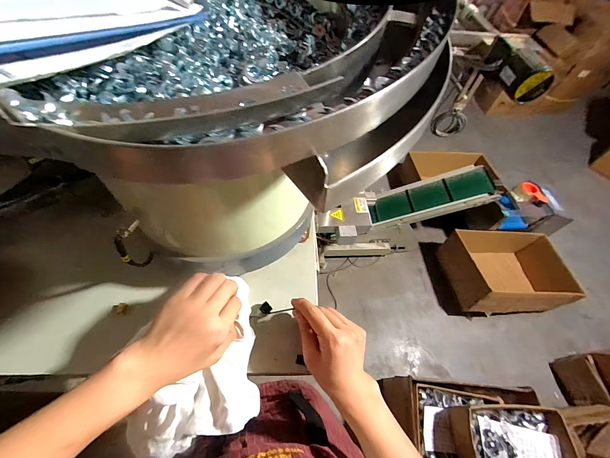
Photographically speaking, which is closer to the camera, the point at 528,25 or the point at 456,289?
the point at 456,289

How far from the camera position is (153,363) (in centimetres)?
27.2

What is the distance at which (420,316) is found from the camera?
4.585ft

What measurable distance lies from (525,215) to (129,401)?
169.4cm

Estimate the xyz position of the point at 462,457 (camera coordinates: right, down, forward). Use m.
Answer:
(0.489, 0.713, 0.828)

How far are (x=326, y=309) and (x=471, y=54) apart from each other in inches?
24.63

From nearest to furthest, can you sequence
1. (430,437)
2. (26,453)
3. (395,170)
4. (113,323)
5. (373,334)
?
(26,453) < (113,323) < (430,437) < (373,334) < (395,170)

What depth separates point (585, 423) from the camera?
1027 millimetres

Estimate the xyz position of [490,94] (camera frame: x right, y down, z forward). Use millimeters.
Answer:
(1443, -1048, 2071)

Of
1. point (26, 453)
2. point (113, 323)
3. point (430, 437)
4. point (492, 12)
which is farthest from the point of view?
point (492, 12)

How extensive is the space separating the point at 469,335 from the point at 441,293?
0.811ft

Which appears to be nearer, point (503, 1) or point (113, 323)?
point (113, 323)

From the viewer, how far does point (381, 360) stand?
4.186ft

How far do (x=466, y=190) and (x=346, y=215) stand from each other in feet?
1.838

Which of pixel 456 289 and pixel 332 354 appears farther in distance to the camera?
pixel 456 289

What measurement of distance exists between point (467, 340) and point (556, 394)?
1.338 ft

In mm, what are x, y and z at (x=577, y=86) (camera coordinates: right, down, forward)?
(1860, -974, 1814)

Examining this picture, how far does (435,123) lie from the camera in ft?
2.439

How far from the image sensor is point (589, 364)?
1189 mm

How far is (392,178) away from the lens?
1.769 metres

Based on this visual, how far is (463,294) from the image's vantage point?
52.14 inches

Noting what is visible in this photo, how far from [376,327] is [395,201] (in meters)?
0.642

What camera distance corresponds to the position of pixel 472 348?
1357 mm
